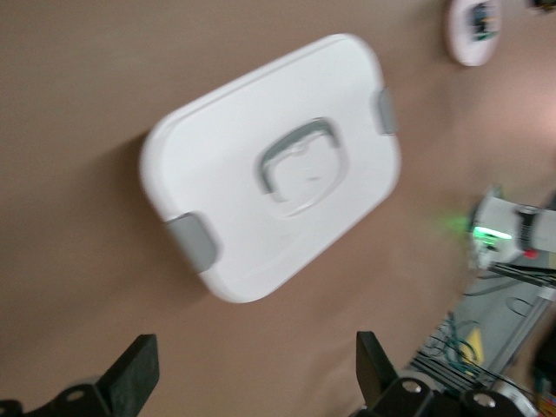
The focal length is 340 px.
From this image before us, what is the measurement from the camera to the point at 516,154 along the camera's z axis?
104.4 cm

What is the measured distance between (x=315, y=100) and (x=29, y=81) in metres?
0.32

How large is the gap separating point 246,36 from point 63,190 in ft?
1.08

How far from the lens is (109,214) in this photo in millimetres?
439

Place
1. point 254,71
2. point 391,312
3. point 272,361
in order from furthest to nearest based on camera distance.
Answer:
point 391,312 → point 272,361 → point 254,71

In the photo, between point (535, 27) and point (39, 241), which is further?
point (535, 27)

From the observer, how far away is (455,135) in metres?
0.84

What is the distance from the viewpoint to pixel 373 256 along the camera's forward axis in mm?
750

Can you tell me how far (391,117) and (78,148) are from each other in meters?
0.41

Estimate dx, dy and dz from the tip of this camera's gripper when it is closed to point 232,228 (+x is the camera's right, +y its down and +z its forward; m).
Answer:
(-0.043, -0.045, 0.205)

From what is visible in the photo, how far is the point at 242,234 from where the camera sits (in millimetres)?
378

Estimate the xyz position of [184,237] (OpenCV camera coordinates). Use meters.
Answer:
(-0.097, 0.026, 0.341)

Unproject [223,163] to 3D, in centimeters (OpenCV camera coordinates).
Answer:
(-5.9, -5.1, 35.0)

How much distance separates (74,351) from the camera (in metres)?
0.45

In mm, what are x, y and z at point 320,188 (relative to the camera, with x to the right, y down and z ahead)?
(50, -31, 427)

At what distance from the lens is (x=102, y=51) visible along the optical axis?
401mm

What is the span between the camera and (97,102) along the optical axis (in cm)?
40.8

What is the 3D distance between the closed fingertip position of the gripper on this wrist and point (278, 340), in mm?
512

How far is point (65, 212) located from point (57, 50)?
18.6cm

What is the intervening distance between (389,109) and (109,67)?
14.51 inches

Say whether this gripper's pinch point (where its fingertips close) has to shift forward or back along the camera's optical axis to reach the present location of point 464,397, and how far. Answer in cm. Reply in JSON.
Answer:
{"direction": "back", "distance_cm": 6.3}

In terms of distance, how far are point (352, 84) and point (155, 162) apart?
26.2cm

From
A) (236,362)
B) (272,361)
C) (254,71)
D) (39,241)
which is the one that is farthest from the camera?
(272,361)

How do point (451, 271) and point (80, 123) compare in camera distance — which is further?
point (451, 271)

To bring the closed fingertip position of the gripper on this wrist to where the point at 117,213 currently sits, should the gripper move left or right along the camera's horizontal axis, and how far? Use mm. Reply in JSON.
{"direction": "left", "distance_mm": 206}

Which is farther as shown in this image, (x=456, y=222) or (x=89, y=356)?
(x=456, y=222)

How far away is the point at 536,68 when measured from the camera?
101.2 centimetres
